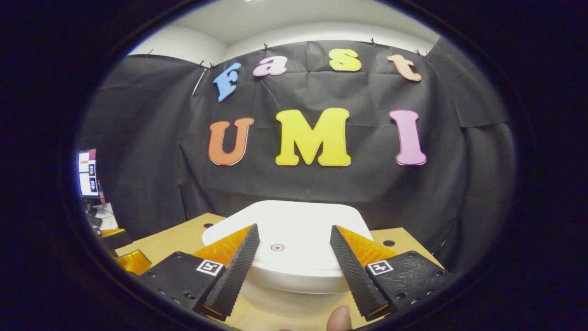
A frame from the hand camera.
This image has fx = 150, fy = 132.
the spot at pixel (218, 265)-the spot at pixel (382, 80) closer to camera: the spot at pixel (218, 265)
est. distance the spot at pixel (277, 94) to the spot at pixel (351, 75): 434 mm
farther target (the spot at pixel (394, 88), the spot at pixel (239, 64)): the spot at pixel (239, 64)
sensor-to-spot at pixel (351, 75) distance: 598 mm
direct distance the spot at pixel (389, 260)–the spot at pixel (382, 80): 888 mm
